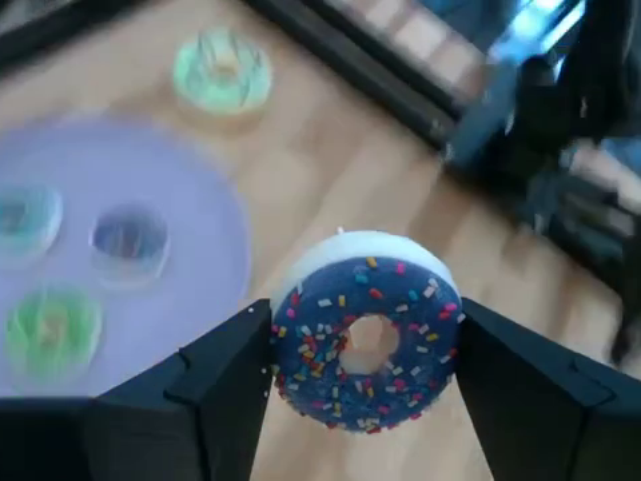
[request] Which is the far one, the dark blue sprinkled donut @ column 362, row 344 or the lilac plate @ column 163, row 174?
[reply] The lilac plate is farther.
